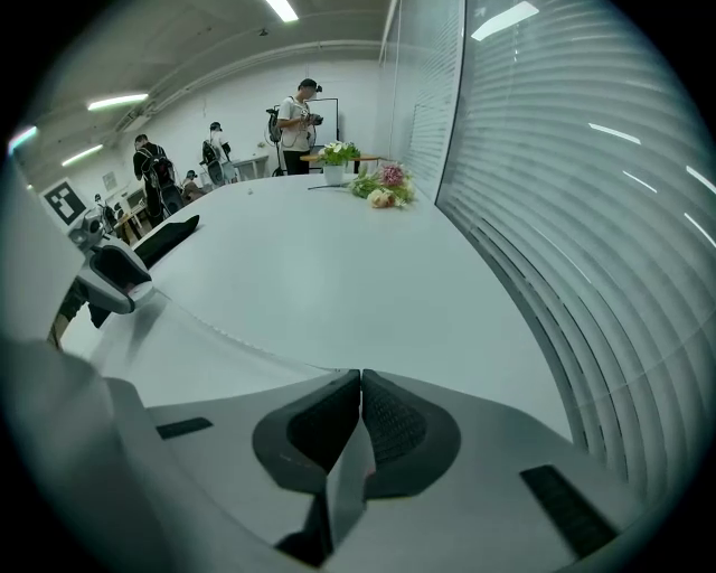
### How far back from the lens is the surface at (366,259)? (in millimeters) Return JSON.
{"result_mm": 227}

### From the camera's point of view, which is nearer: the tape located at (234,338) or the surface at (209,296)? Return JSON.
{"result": "tape located at (234,338)"}

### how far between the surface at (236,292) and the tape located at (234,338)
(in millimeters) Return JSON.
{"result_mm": 66}

